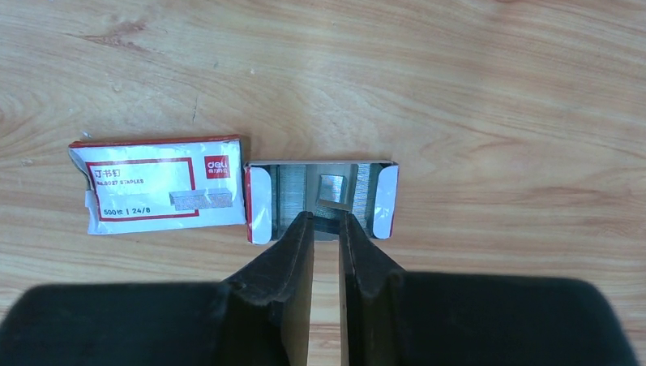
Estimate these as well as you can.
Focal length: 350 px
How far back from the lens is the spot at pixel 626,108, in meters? 0.180 m, roughly.
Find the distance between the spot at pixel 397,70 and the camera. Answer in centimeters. The spot at pixel 397,70 sits about 15.7 cm away.
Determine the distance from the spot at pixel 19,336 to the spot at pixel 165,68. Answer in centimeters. The distance is about 13.3 cm.
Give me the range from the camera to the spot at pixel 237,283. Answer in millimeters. Depth: 74 mm.
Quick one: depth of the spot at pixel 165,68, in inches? Around 5.6 in.
